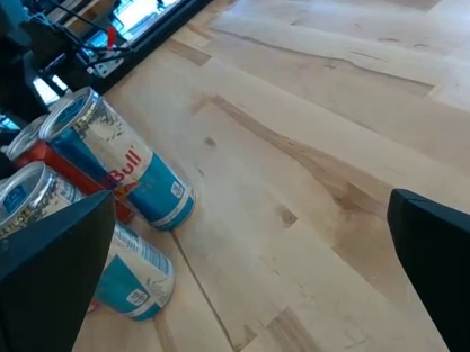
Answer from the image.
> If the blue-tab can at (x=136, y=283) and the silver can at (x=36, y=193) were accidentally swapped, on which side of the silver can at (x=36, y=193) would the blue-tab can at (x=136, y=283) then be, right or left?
left
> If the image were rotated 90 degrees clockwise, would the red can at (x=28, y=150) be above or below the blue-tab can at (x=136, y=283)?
above
